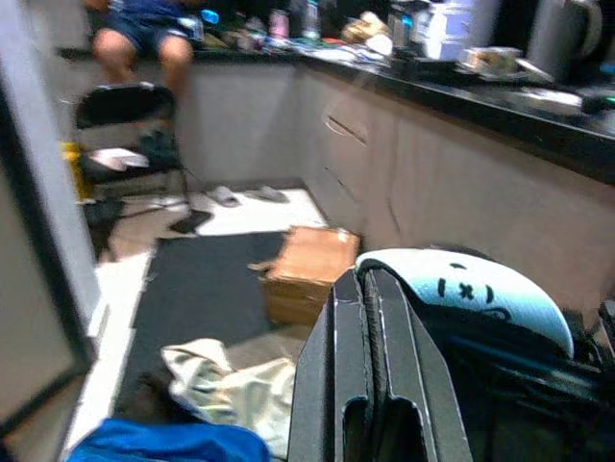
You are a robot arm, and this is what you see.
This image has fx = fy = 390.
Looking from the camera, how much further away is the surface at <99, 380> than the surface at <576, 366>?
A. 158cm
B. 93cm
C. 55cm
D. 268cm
B
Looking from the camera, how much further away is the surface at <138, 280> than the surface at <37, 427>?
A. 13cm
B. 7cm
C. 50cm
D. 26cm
C
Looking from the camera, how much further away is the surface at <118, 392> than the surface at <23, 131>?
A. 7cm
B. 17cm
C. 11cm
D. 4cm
B
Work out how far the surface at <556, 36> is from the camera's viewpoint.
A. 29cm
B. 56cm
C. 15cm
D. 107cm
D
